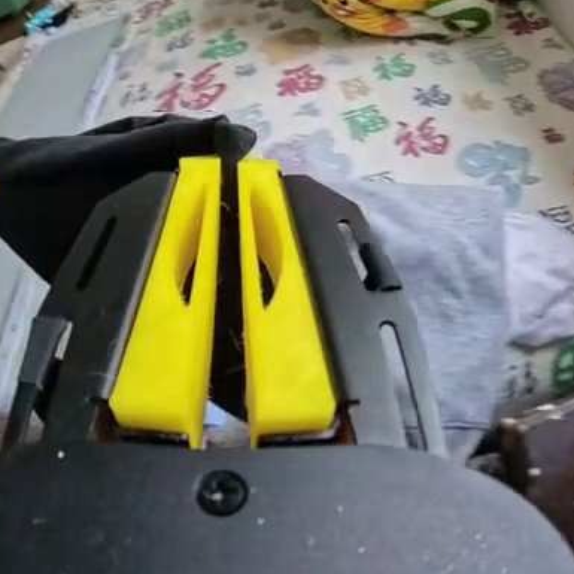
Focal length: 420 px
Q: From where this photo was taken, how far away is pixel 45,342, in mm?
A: 70 millimeters
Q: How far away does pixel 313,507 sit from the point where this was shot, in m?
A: 0.053 meters
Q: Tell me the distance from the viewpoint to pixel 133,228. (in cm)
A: 8.8 centimeters
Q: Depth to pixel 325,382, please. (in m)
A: 0.071 meters
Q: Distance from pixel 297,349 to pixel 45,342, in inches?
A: 1.8 inches
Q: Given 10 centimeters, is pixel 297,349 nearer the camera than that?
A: yes
